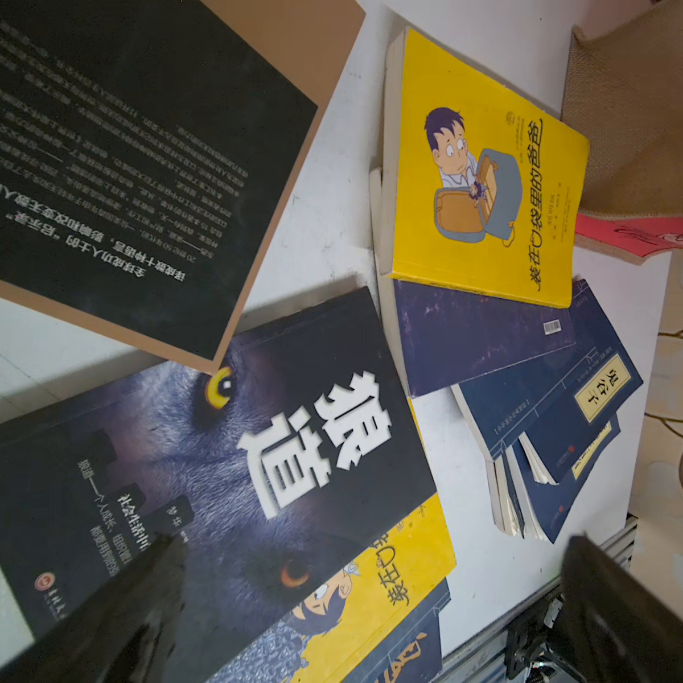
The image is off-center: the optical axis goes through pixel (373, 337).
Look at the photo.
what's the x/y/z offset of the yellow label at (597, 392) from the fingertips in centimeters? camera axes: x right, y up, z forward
23.8, -0.2, 31.0

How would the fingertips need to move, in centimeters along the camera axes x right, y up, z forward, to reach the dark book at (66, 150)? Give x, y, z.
-12.5, 12.2, 5.8

